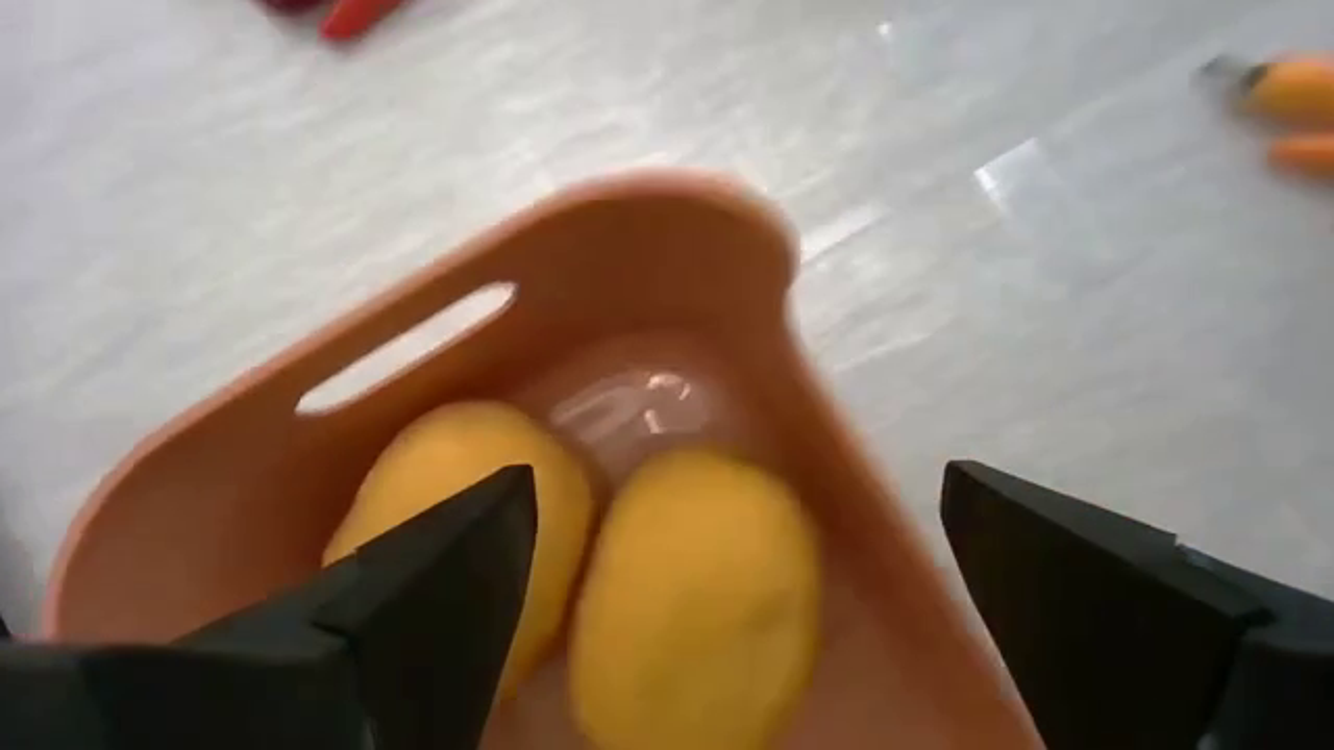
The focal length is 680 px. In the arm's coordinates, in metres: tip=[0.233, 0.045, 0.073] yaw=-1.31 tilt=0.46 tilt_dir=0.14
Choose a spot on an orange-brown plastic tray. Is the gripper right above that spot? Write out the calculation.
Orange-brown plastic tray: pixel (647, 261)
Where the gripper would land: (715, 490)
Gap right in the picture ≈ -0.014 m
Gap up in the picture ≈ 0.046 m
Picture right, in the arm's axes = (cos(yaw), sin(yaw)) = (cos(-1.31), sin(-1.31)) = (0.258, -0.966)
Picture up, in the arm's axes = (-sin(yaw), cos(yaw)) = (0.966, 0.258)
Move = gap right × picture right + gap up × picture up = -0.014 × (0.258, -0.966) + 0.046 × (0.966, 0.258) = (0.041, 0.025) m
Target = tip + move = (0.233, 0.045) + (0.041, 0.025) = (0.274, 0.070) m
Distance to move = √(0.041² + 0.025²) = 0.048 m
Lined up (within 0.02 m)? 0.048 ≥ 0.02, so no
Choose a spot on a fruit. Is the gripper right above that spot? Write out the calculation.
Fruit: pixel (697, 613)
Where the gripper would land: (715, 490)
Gap right in the picture ≈ -0.005 m
Gap up in the picture ≈ -0.025 m
Picture right, in the arm's axes = (cos(yaw), sin(yaw)) = (cos(-1.31), sin(-1.31)) = (0.258, -0.966)
Picture up, in the arm's axes = (-sin(yaw), cos(yaw)) = (0.966, 0.258)
Move = gap right × picture right + gap up × picture up = -0.005 × (0.258, -0.966) + (-0.025) × (0.966, 0.258) = (-0.025, -0.002) m
Target = tip + move = (0.233, 0.045) + (-0.025, -0.002) = (0.208, 0.043) m
Distance to move = √((-0.025)² + (-0.002)²) = 0.025 m
Lined up (within 0.02 m)? 0.025 ≥ 0.02, so no
